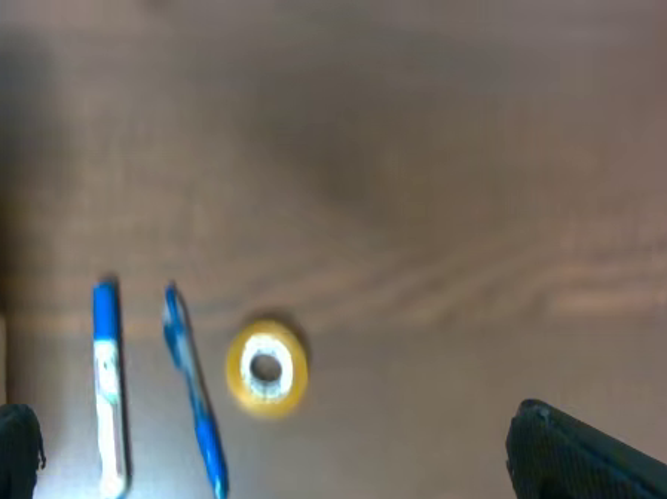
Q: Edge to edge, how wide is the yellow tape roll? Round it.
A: 2 inches
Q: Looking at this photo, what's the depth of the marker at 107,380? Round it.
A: 12 inches
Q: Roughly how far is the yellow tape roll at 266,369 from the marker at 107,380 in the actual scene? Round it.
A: 4 inches
